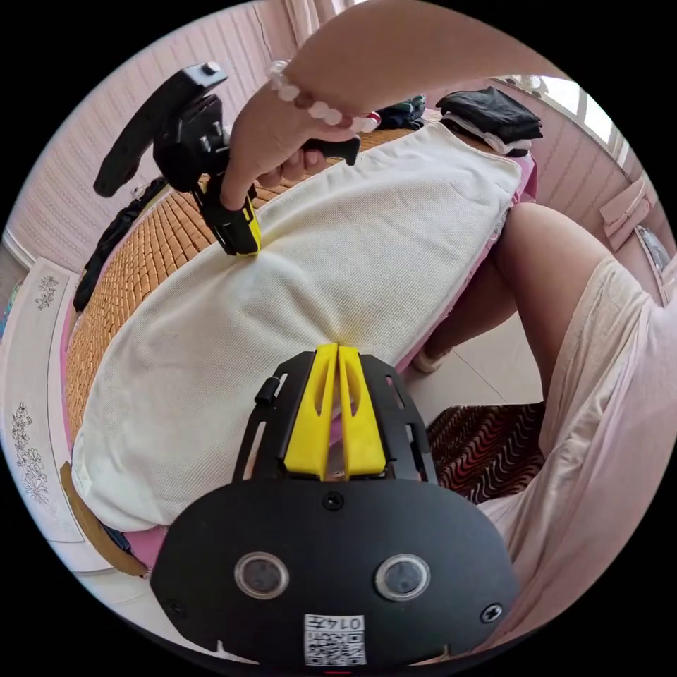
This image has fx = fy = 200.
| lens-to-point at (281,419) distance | 0.074 m |
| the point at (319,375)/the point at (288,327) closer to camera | the point at (319,375) |
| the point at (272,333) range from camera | 0.161 m |
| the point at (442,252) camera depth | 0.166 m |
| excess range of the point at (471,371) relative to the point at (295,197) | 0.430 m |
